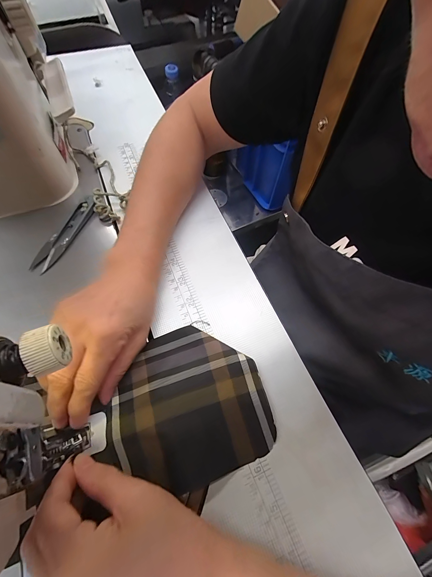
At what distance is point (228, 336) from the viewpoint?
0.777 feet

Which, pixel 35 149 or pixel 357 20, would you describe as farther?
pixel 35 149

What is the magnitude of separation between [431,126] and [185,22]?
2677 mm

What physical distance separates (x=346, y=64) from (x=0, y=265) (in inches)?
14.17

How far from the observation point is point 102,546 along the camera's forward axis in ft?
0.42

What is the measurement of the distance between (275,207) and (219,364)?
517 mm

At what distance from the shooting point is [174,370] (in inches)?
8.53

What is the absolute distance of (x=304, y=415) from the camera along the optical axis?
0.21 metres

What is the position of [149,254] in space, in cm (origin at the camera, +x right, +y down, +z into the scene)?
(-6.1, -3.1, 23.3)

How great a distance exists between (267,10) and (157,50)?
1.18 metres

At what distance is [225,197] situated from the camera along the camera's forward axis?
0.65 metres

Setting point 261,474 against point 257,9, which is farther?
point 257,9

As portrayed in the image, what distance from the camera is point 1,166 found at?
243 millimetres

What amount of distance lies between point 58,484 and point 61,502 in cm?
1.3

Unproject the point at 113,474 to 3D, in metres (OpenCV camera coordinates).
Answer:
(-0.067, 0.120, 0.163)

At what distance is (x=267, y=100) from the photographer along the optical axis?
0.22 meters

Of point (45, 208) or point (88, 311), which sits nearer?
point (88, 311)

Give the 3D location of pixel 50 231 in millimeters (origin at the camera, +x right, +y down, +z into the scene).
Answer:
(-191, -66, 290)

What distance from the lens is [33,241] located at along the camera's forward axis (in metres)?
0.28

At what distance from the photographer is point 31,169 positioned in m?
0.26

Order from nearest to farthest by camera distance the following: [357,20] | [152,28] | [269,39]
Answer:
[357,20] → [269,39] → [152,28]

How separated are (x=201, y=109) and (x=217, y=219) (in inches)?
4.48

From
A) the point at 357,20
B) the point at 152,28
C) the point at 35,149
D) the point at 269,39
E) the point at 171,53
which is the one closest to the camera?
the point at 357,20
